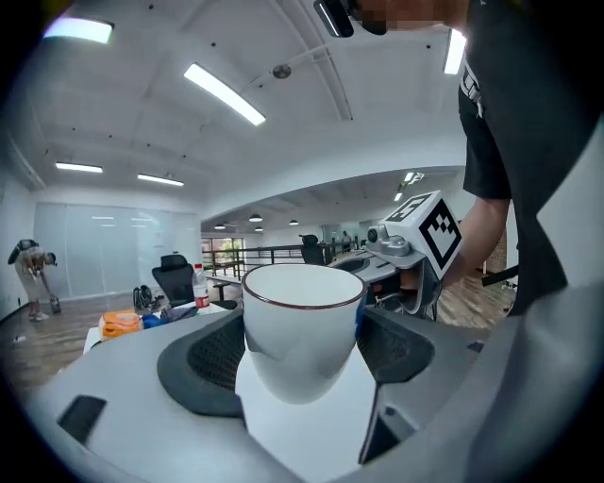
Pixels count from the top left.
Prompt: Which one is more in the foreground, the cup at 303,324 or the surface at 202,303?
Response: It looks like the cup at 303,324 is nearer.

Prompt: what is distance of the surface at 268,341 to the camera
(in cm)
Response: The surface at 268,341 sits about 6.2 centimeters away.

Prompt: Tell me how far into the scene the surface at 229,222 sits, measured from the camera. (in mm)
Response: I'd say 5347 millimeters.

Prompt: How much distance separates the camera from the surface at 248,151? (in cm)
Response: I'd estimate 359.3 centimeters.

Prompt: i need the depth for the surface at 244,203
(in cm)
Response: I'd say 370.4 centimeters.

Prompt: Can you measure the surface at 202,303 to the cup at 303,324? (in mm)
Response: Around 656 millimeters, point to point.

